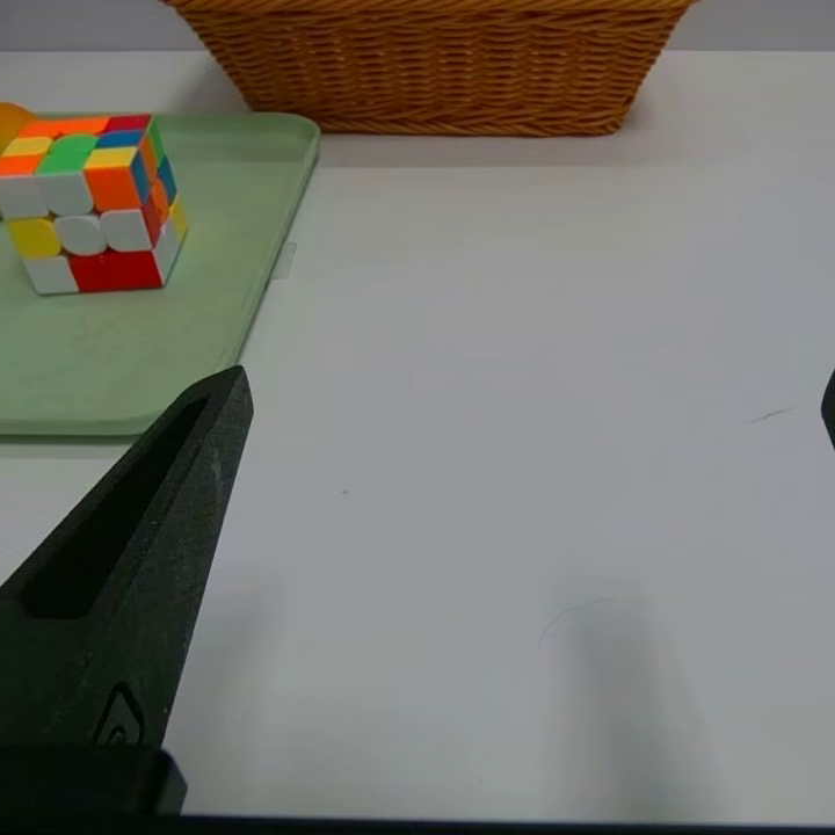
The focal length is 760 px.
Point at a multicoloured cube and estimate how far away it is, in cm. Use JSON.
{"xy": [79, 175], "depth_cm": 29.2}
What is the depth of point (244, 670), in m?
0.202
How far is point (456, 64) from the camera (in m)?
0.413
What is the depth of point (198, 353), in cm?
29.7
